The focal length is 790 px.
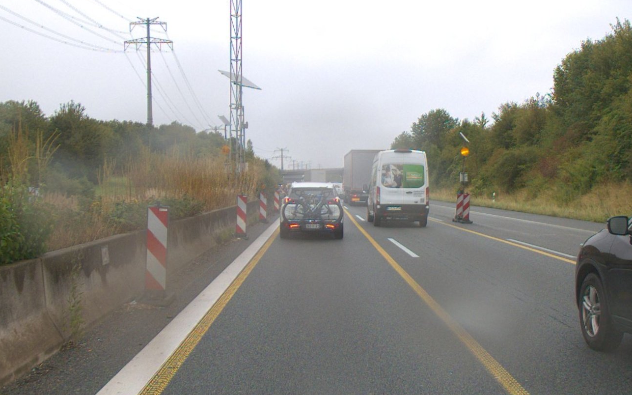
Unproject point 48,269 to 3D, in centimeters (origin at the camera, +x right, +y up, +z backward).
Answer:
(-247, -63, -739)

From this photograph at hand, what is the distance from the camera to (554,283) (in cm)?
1239

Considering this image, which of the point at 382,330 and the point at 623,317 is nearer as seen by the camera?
the point at 623,317

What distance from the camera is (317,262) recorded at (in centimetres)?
1595

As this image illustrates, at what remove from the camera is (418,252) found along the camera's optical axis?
1842 cm

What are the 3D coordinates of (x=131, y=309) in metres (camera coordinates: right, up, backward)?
(-2.21, -1.28, -9.60)

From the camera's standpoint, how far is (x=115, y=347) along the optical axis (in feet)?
24.5

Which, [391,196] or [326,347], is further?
[391,196]

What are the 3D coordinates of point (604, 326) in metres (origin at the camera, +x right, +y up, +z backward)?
(2.70, -1.15, -7.37)

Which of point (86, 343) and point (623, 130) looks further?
point (623, 130)

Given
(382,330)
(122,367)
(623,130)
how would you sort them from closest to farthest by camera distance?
(122,367) → (382,330) → (623,130)

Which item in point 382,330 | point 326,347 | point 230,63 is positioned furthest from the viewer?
point 230,63

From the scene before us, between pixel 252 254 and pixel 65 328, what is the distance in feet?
33.1

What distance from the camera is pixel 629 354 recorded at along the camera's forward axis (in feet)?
22.8

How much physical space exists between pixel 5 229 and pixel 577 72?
62.4 metres

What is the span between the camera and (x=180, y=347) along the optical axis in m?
7.43

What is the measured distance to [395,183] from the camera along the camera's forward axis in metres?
28.8

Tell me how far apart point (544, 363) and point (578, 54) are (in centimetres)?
6218

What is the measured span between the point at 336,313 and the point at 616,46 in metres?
55.5

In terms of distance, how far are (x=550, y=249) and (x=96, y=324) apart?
13.7 meters

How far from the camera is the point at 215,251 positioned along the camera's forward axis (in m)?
17.9

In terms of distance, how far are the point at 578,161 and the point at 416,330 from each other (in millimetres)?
50227

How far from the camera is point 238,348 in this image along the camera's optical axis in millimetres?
7540
